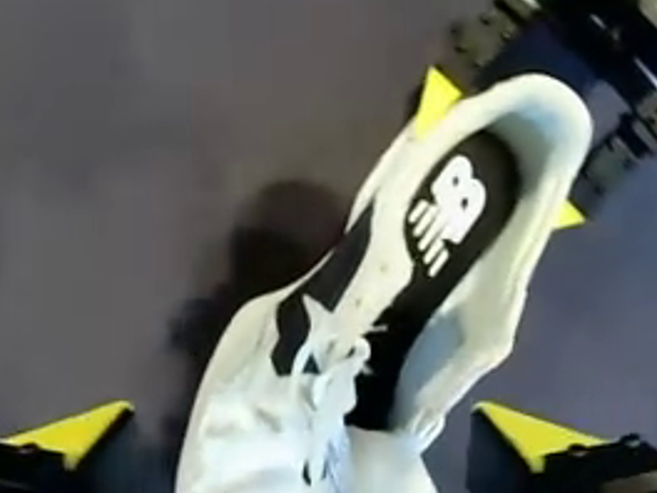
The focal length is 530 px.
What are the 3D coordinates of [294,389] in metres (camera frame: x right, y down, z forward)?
(-0.014, 0.063, 0.226)

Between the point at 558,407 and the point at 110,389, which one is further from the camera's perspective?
the point at 558,407

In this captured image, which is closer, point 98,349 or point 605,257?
point 98,349

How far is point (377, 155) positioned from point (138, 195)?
5.59 inches

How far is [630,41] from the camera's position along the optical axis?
0.601 ft

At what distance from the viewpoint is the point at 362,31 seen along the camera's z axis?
31.2cm

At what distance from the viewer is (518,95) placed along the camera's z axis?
8.42 inches

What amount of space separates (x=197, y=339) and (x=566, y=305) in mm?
230

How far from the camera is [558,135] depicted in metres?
0.22

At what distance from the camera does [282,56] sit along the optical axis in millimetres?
305

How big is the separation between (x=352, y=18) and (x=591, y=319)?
0.826 feet

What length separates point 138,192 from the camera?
0.947ft

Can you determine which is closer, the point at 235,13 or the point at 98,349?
the point at 98,349

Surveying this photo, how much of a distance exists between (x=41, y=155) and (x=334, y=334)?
0.694 feet

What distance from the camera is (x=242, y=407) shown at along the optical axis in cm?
23.3

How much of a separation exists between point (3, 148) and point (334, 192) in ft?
0.68

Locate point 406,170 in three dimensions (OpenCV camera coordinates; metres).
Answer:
(0.034, -0.032, 0.222)

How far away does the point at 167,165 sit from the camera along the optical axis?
0.958 ft

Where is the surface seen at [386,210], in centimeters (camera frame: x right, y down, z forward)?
(2.4, -1.4, 21.2)

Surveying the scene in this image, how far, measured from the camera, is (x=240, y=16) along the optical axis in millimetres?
303

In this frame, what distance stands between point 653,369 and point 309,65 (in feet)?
1.05
